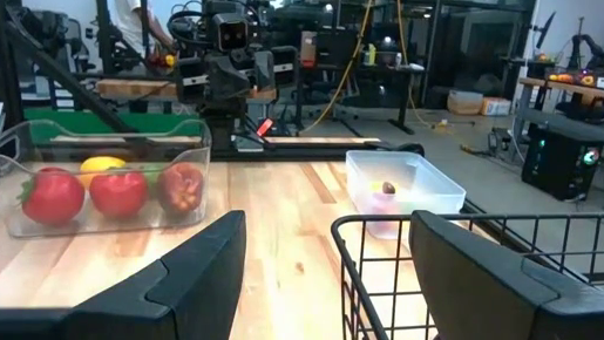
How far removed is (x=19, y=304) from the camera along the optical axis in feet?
1.12

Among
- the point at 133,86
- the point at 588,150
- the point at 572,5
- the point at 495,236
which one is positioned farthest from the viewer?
the point at 572,5

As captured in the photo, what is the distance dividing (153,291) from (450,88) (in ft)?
18.65

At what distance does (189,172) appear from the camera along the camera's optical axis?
478 mm

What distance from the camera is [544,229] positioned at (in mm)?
2389

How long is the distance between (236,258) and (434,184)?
1.769ft

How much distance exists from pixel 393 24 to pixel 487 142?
184.9cm

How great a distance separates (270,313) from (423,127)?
4.80 metres

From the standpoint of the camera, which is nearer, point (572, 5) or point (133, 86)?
point (133, 86)

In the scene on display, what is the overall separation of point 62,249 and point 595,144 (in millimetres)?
3398

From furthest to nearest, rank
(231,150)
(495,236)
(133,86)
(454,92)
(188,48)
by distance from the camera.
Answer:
(454,92), (133,86), (231,150), (188,48), (495,236)

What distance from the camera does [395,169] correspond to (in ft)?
2.14

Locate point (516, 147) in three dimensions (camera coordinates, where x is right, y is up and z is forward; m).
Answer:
(2.082, 0.224, 3.683)

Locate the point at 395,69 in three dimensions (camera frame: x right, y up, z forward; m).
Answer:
(1.073, 1.150, 4.353)

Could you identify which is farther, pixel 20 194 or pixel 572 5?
pixel 572 5

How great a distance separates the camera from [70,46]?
2.06 meters

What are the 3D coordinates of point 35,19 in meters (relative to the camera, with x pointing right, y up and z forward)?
(-1.212, 0.687, 1.707)

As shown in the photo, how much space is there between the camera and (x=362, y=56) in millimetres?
4347

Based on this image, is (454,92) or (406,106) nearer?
(406,106)

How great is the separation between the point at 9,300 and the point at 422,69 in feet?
15.34

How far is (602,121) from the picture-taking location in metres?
3.02

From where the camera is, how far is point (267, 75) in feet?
1.78

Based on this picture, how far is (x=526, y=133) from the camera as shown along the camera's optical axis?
3.85 meters
